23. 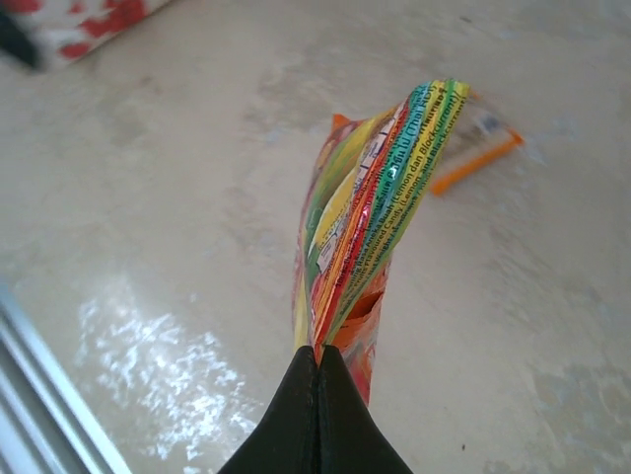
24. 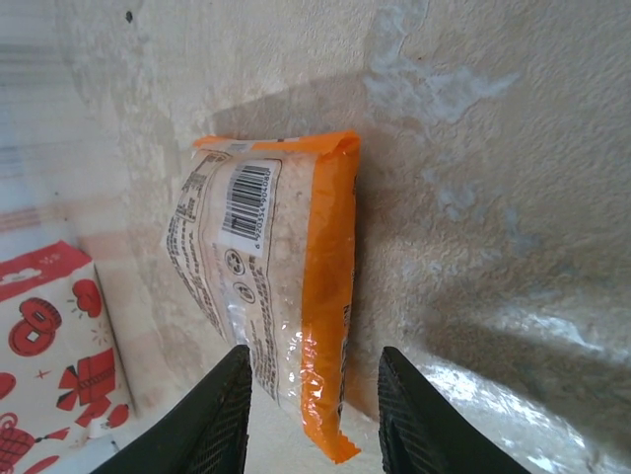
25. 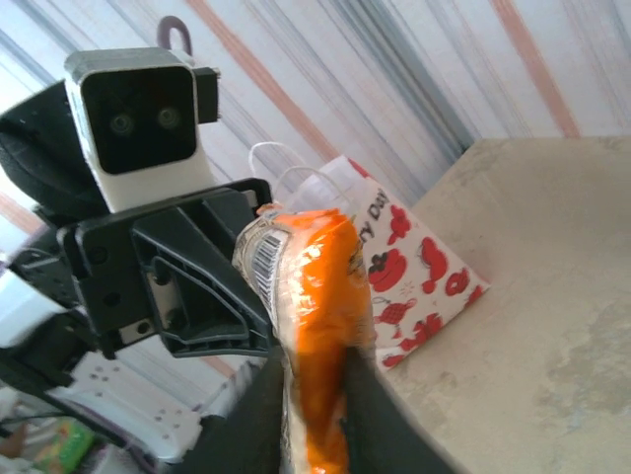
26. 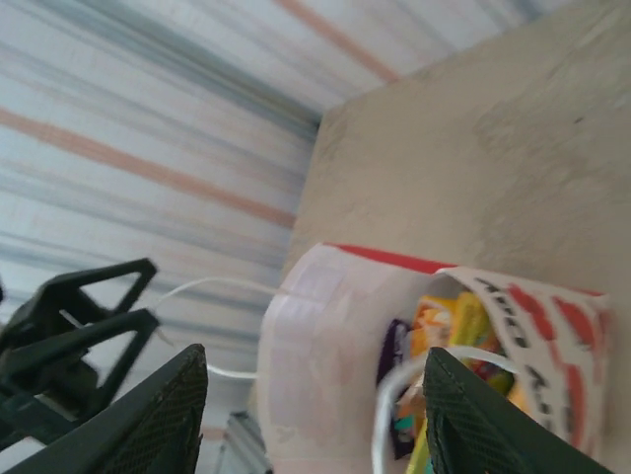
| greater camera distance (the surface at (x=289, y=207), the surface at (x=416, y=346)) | surface at (x=289, y=207) |
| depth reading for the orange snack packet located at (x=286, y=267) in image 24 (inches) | 3.8 |
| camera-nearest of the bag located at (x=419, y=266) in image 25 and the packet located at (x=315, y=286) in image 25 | packet |
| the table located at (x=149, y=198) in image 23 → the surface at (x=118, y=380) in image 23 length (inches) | 7.0 |
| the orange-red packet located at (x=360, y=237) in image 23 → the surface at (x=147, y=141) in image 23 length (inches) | 15.0 |
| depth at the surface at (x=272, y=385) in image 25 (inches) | 2.9 |
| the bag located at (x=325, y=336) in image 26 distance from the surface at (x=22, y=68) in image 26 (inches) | 28.8 |
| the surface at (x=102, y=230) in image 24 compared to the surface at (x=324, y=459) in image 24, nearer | surface at (x=324, y=459) in image 24 |
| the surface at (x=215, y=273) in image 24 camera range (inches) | 4.7 |
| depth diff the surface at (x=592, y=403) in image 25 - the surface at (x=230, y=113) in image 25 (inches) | -16.7 |
